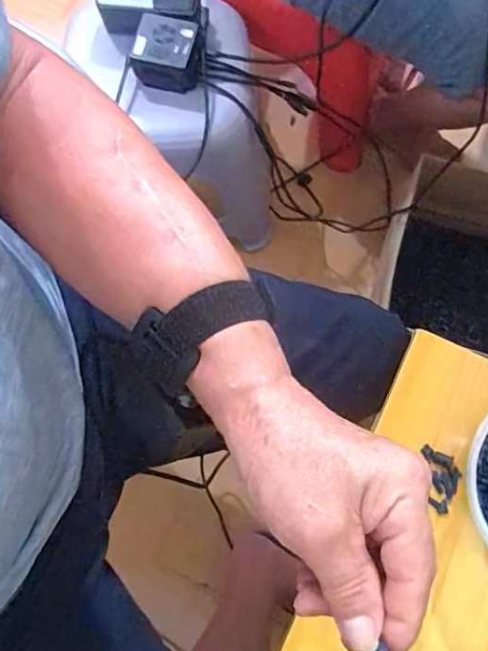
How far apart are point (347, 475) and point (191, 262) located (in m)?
0.123

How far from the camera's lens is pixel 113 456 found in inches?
17.15

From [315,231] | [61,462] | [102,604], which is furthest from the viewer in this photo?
[315,231]

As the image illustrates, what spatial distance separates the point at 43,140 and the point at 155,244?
70 mm

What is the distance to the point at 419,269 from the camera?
3.535 ft

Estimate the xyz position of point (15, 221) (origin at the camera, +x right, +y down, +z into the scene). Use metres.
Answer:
(-0.118, -0.054, 0.303)

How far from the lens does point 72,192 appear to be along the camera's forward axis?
26.9 centimetres

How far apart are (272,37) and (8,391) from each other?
79.5 centimetres

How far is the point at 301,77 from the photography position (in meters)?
0.915

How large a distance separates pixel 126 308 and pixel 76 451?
13.4 centimetres

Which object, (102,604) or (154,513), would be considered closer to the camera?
(102,604)

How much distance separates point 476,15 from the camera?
0.663 m

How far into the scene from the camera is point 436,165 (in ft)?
2.811

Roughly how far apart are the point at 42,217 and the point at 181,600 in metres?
0.733

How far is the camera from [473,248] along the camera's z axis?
3.280ft

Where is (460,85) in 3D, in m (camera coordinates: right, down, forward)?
(0.288, -0.314, 0.697)

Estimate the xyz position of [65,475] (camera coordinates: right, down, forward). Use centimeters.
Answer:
(-11.1, 9.7, 35.3)

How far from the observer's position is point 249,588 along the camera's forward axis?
0.821 meters

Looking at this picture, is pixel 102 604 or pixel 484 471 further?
pixel 102 604

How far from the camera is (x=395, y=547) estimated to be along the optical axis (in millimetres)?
213

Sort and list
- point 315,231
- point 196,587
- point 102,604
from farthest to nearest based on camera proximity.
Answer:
point 315,231 > point 196,587 > point 102,604

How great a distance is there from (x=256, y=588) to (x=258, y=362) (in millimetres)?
694
